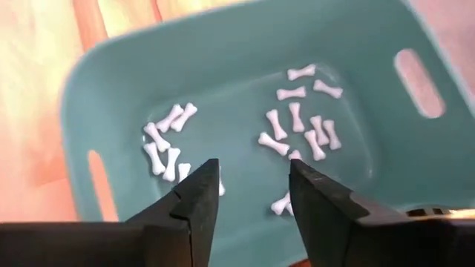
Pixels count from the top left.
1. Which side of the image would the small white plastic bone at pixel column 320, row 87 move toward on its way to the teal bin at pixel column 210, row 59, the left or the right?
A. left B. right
A.
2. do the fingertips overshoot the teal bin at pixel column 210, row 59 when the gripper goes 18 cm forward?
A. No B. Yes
B.
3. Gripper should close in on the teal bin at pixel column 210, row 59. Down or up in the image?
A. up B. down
A.
